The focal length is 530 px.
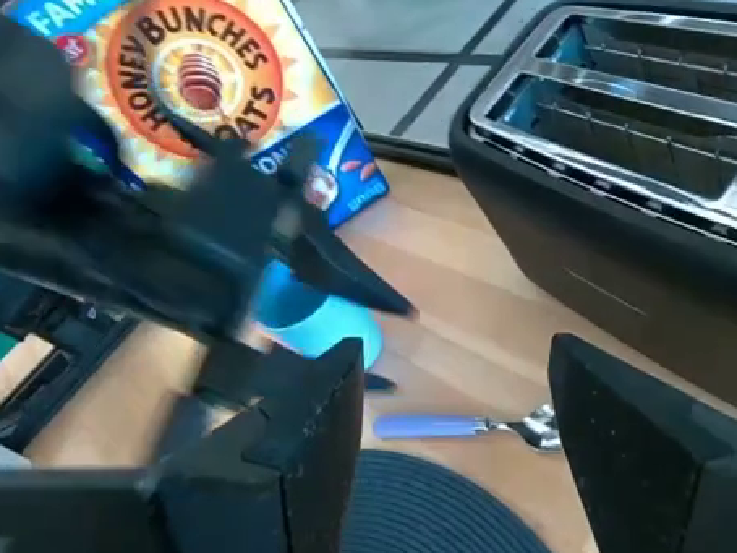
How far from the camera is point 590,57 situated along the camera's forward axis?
305mm

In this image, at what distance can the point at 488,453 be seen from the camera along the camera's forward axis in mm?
361

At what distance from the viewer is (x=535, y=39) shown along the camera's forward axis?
30.2 cm

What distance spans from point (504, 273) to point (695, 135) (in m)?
0.226

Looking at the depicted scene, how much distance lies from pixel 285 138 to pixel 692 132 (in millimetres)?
368

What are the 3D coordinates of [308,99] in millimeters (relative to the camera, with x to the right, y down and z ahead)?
(-55, -165, 494)

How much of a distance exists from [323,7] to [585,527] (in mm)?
3479

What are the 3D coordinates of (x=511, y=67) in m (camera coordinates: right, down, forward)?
(0.084, -0.123, 0.303)

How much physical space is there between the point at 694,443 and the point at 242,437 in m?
0.055

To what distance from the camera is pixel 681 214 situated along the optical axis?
209 mm

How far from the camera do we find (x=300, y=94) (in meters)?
0.489

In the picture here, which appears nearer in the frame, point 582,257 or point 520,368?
point 582,257

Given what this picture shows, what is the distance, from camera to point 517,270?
0.437m

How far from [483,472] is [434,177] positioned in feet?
1.025

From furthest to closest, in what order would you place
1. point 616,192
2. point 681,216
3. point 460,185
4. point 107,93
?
point 460,185, point 107,93, point 616,192, point 681,216

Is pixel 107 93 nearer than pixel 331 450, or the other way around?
pixel 331 450

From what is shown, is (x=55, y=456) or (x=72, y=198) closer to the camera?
(x=72, y=198)

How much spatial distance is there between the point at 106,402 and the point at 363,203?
35.3 centimetres

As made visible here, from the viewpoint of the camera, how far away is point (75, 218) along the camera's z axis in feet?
0.756

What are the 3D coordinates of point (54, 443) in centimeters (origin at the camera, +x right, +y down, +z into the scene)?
(-33.7, 18.0, 58.8)

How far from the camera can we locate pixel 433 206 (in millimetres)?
530

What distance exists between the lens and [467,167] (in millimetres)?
308

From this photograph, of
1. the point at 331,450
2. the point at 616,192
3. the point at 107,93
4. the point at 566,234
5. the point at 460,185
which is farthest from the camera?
the point at 460,185
